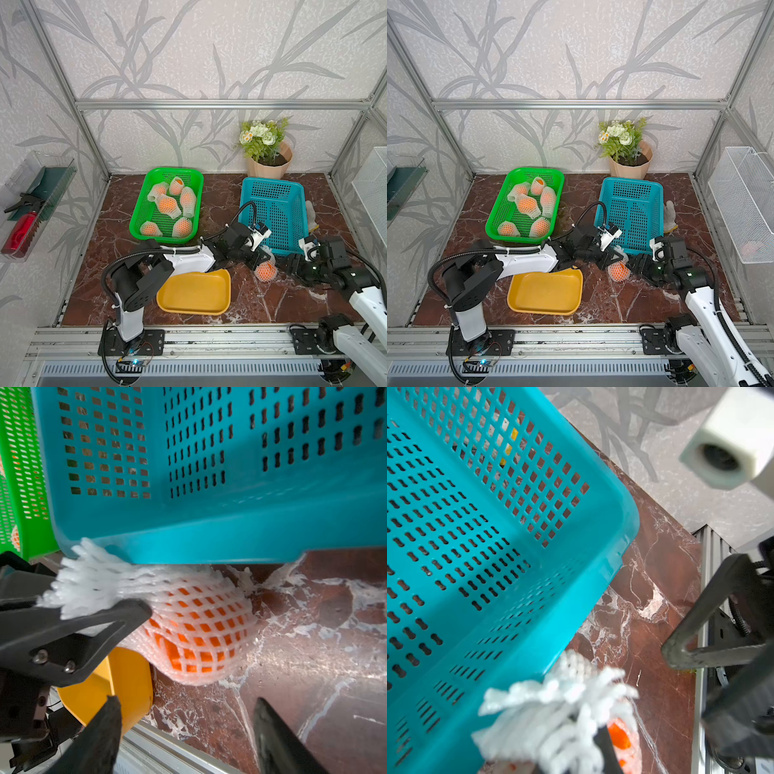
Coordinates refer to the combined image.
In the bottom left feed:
Q1. How would you describe where the orange at 199,634 is, relative to the fingers, on all three gripper axes? Spell it out.
A1. right by one centimetre, then up by zero centimetres, then forward by four centimetres

